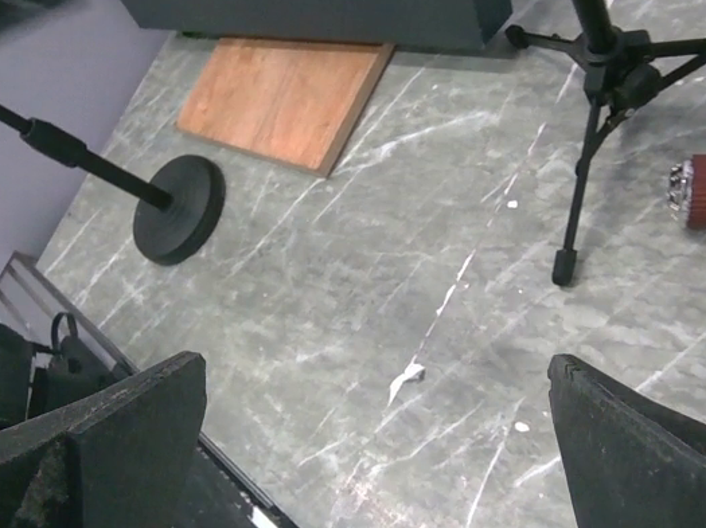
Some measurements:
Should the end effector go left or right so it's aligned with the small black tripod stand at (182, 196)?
Left.
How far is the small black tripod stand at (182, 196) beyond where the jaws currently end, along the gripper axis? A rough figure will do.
Approx. 0.33m.
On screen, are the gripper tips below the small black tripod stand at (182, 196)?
Yes.
